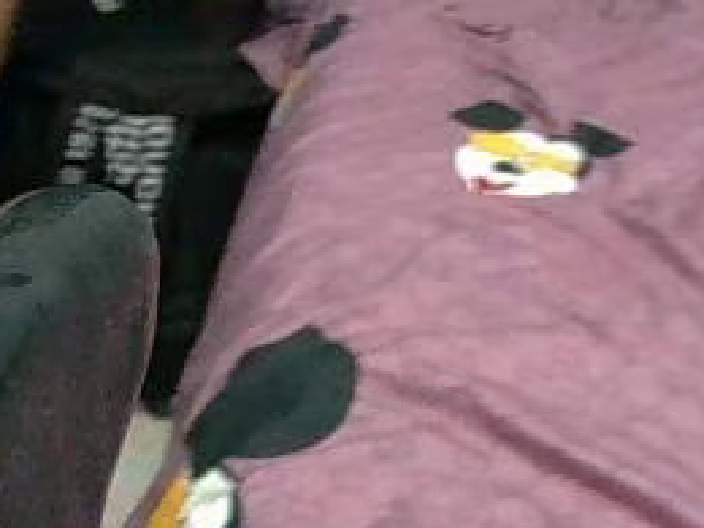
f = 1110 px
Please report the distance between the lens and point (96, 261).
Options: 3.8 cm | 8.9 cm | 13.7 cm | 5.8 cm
8.9 cm
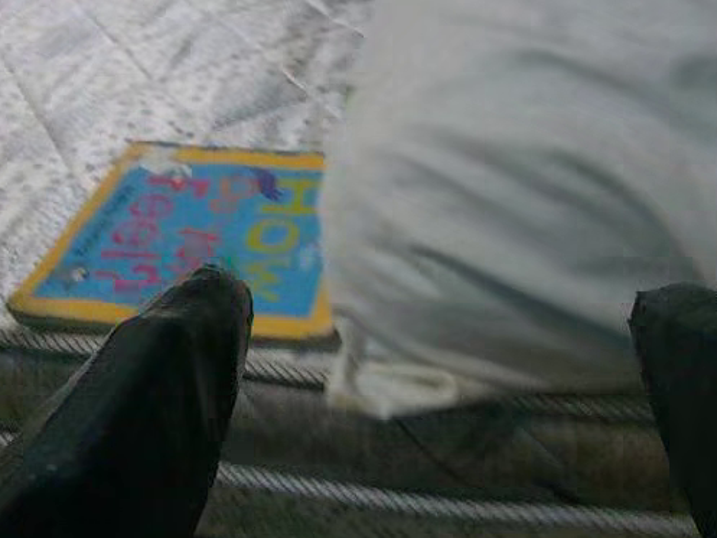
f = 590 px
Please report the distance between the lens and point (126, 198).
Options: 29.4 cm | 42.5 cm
42.5 cm
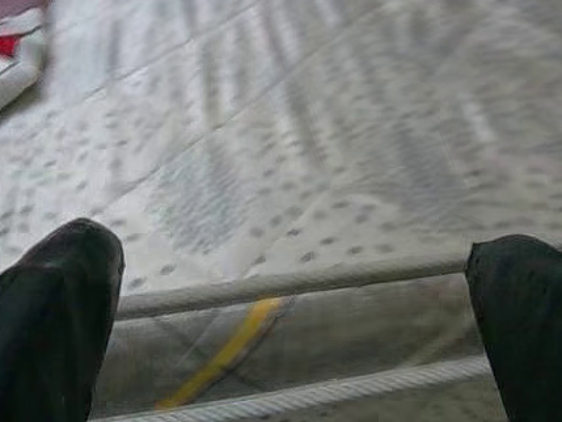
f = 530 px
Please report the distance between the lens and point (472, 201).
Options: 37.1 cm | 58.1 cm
37.1 cm
